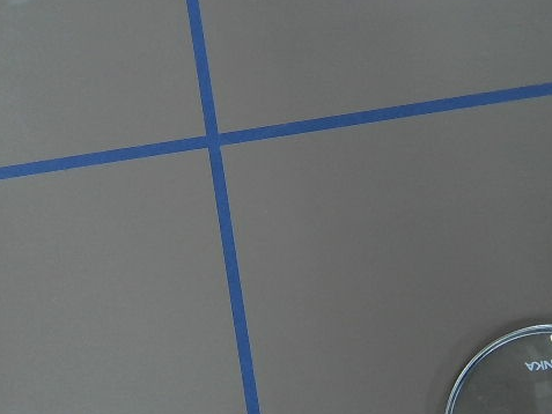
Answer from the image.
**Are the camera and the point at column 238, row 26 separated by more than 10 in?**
yes

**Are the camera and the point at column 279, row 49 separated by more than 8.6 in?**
yes

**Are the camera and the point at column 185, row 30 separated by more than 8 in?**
yes

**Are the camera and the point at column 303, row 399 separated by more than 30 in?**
no

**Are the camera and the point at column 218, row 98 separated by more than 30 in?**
no

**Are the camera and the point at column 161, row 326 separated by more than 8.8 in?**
yes

